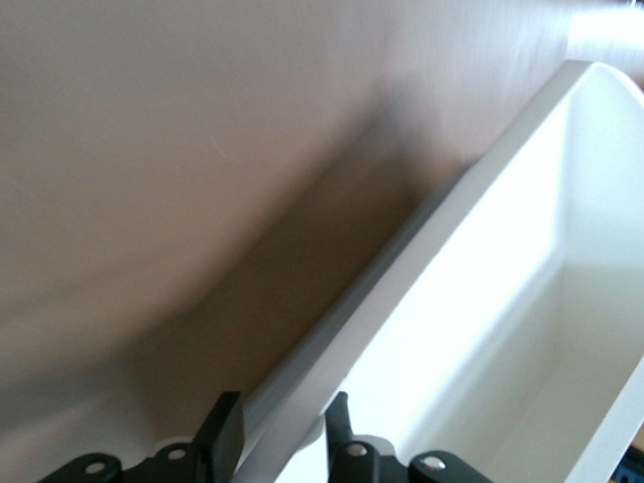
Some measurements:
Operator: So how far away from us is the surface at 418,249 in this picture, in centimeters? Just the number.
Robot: 16.3
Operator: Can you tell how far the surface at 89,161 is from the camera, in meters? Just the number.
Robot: 0.137
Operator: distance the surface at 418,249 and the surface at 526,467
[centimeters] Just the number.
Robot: 20.0
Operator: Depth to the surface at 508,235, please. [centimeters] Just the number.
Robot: 25.7
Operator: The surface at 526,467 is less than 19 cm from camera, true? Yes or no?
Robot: No.
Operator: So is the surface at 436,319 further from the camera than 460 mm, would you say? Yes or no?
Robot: No.
